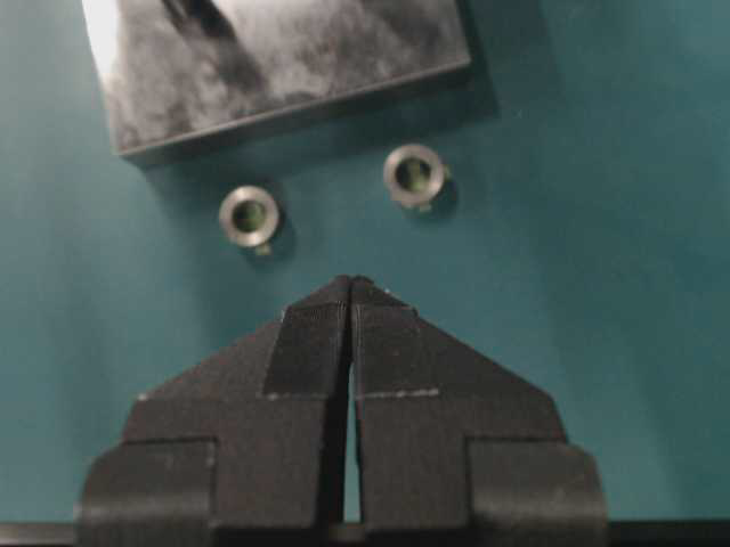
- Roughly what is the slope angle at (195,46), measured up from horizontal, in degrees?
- 2 degrees
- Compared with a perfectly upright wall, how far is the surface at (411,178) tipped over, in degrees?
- 71 degrees
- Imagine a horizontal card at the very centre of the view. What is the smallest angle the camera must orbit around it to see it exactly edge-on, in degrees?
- 81 degrees
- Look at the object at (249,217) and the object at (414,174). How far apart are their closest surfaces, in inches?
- 1.8 inches
